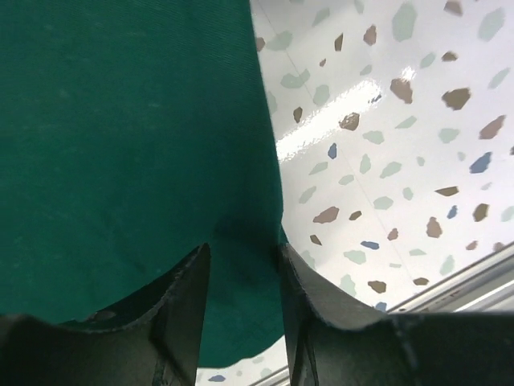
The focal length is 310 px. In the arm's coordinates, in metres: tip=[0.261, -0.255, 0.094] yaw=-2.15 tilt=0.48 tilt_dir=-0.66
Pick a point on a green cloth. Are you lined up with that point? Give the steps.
Green cloth: at (138, 152)
Going straight down, the gripper lands at: (244, 221)
Error right in the image ~ -0.058 m
Error up in the image ~ 0.037 m
Image right, in the arm's axes = (cos(yaw), sin(yaw)) = (cos(-2.15), sin(-2.15)) = (-0.547, -0.837)
Image up, in the arm's axes = (-sin(yaw), cos(yaw)) = (0.837, -0.547)
Move = error right * image right + error up * image up = -0.058 * (-0.547, -0.837) + 0.037 * (0.837, -0.547) = (0.063, 0.028) m
Goal = tip + move = (0.261, -0.255) + (0.063, 0.028) = (0.324, -0.227) m
Length of the move = sqrt(0.063**2 + 0.028**2) = 0.069 m
Lined up (within 0.02 m)? 0.069 >= 0.02, so no
